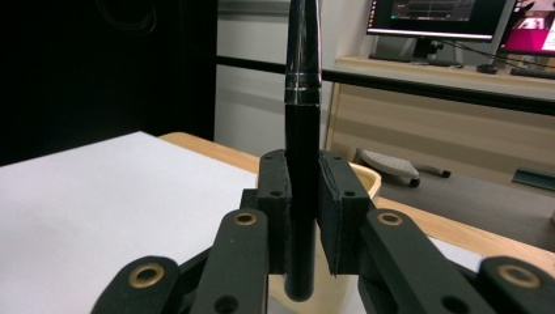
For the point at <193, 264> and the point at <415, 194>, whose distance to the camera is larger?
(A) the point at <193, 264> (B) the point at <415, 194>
B
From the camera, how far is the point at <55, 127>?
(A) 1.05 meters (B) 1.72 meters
A
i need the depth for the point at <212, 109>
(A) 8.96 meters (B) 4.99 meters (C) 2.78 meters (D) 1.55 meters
D
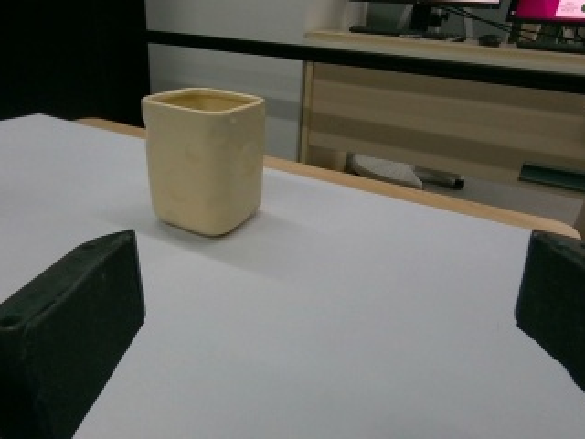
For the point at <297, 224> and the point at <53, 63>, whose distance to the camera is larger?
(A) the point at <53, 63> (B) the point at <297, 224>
A
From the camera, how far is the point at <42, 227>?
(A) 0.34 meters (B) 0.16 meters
A
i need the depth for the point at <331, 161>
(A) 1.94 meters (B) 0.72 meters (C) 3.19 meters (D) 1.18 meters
A
